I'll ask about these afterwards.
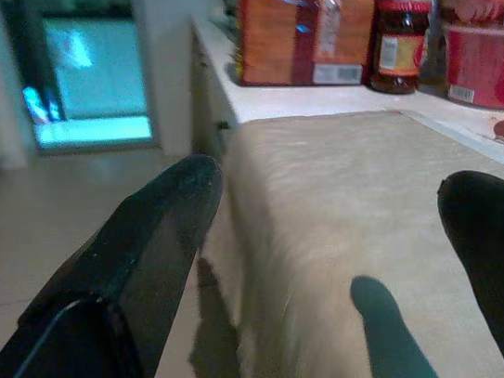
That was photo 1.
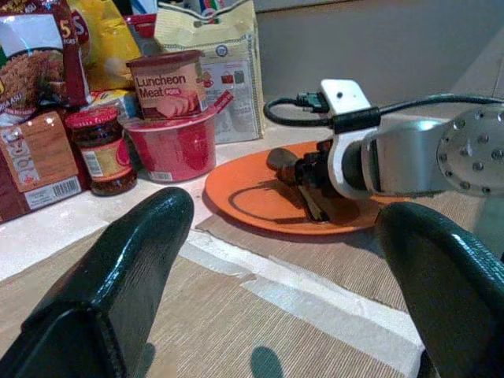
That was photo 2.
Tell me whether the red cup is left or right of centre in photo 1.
Right
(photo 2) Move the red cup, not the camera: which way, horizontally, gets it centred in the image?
Right
